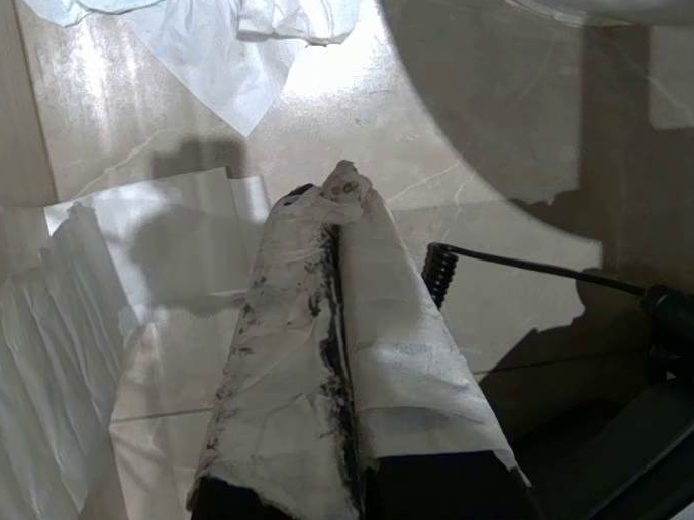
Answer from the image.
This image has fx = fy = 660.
Q: What's the range from the camera to the spot at <629, 427> (centimeters)?
A: 43.5
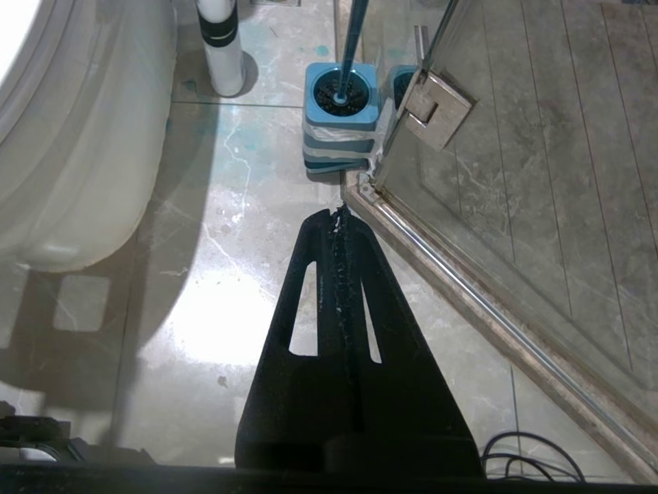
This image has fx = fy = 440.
Q: What's the range from the camera to the spot at <301, 75> (centimeters)?
A: 79.7
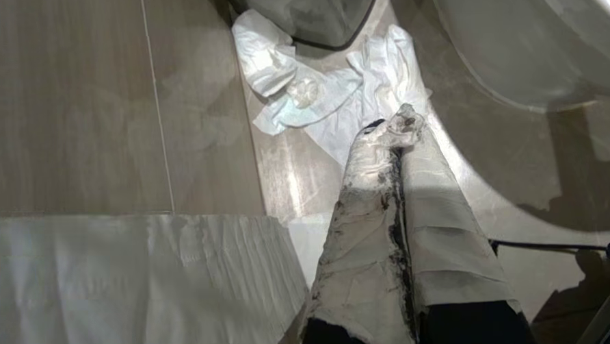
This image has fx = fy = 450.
Q: What's the range from the camera to the spot at <269, 5> (centimeters)?
A: 63.6
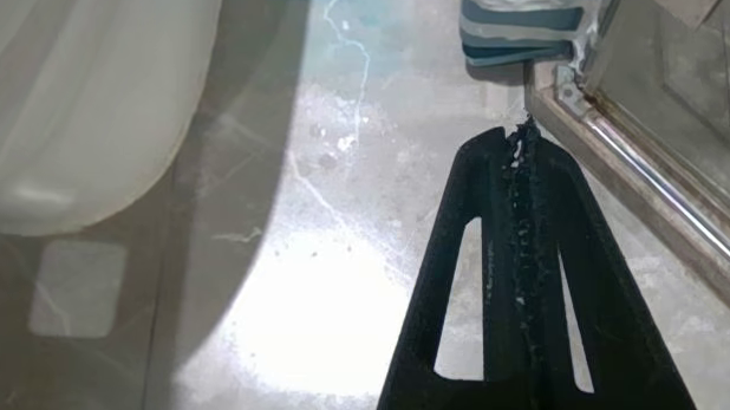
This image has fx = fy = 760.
Q: What's the range from the camera to the spot at <350, 256> (centimeters)?
A: 68.3
